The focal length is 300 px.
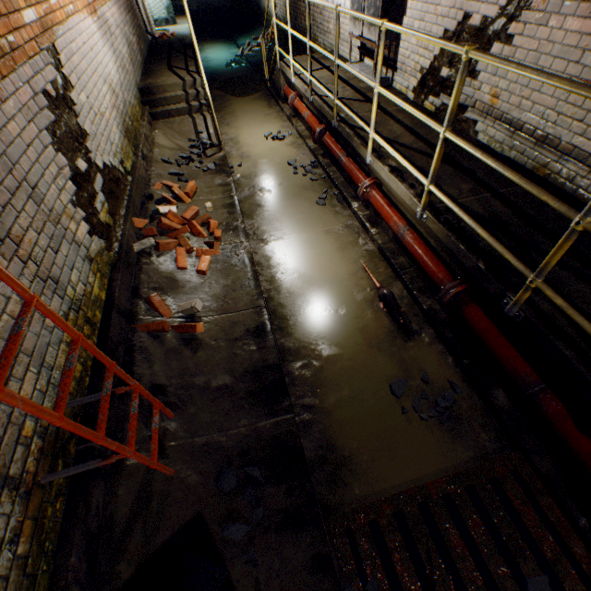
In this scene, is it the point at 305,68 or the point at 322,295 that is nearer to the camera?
the point at 322,295

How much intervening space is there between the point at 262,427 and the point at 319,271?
2047 millimetres

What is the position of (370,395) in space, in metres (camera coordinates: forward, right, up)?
(2.77, 0.70, -0.94)

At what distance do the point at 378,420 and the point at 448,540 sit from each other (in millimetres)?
885

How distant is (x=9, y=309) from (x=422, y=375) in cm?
315

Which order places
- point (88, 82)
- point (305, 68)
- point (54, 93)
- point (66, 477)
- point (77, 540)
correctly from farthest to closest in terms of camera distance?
1. point (305, 68)
2. point (88, 82)
3. point (54, 93)
4. point (66, 477)
5. point (77, 540)

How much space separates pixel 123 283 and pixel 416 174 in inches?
123

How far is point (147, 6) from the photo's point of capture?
394 inches

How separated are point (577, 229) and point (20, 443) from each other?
3.20 meters

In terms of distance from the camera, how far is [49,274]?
2.14 meters

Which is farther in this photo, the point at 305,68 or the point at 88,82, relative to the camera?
the point at 305,68

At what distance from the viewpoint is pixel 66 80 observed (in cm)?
311

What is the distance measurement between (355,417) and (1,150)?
3.31m

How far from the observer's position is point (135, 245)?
141 inches

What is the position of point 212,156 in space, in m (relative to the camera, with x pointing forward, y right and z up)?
(5.91, -1.65, 2.78)

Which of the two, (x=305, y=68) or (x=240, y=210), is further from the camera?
(x=305, y=68)

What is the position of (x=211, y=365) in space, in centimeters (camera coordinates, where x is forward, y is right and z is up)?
(288, -82, -68)

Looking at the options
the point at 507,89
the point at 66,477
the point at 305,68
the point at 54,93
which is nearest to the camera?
the point at 66,477

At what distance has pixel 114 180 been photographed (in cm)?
375

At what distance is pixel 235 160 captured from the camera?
604cm

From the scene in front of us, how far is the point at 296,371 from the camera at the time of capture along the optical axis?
2977 millimetres

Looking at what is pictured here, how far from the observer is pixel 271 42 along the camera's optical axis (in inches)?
429

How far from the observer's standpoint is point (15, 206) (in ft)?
6.47
